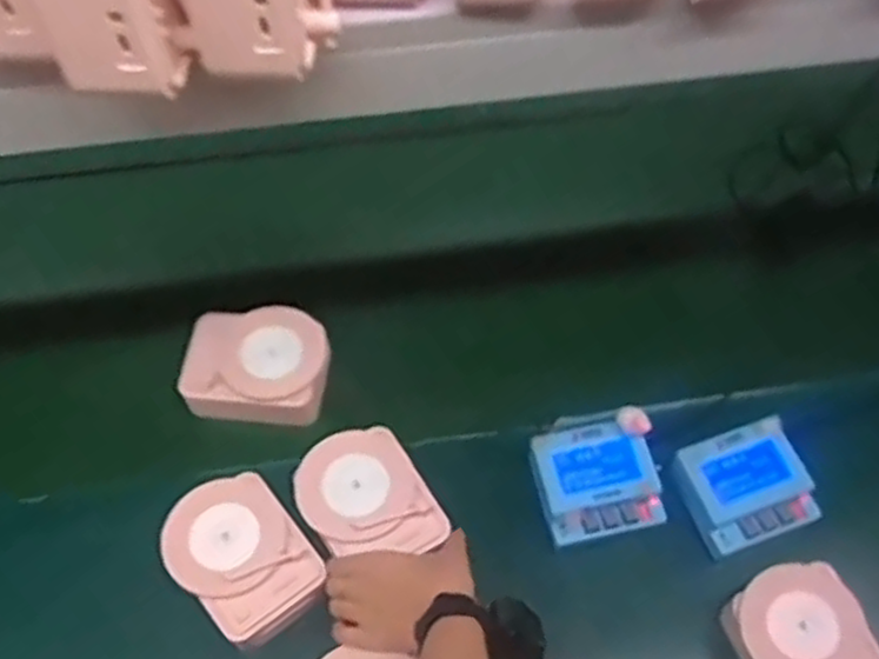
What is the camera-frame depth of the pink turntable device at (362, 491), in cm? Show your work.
Edge pixels: (339, 431), (417, 554)
Actual span across the view ~ 12.5 cm
Span in pixels = sqrt((417 - 339)**2 + (554 - 431)**2) = 146 px
Focal length ~ 850 px
Distance = focal length * actual span / span in pixels = 850 * 12.5 / 146 = 72.8 cm
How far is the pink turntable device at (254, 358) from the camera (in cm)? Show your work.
Edge pixels: (181, 368), (329, 368)
Actual span across the view ~ 14.3 cm
Span in pixels = 329 - 181 = 148 px
Distance = focal length * actual span / span in pixels = 850 * 14.3 / 148 = 82.1 cm
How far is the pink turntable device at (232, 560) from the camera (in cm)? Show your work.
Edge pixels: (190, 490), (290, 624)
Actual span across the view ~ 14.1 cm
Span in pixels = sqrt((290 - 190)**2 + (624 - 490)**2) = 167 px
Distance = focal length * actual span / span in pixels = 850 * 14.1 / 167 = 71.8 cm
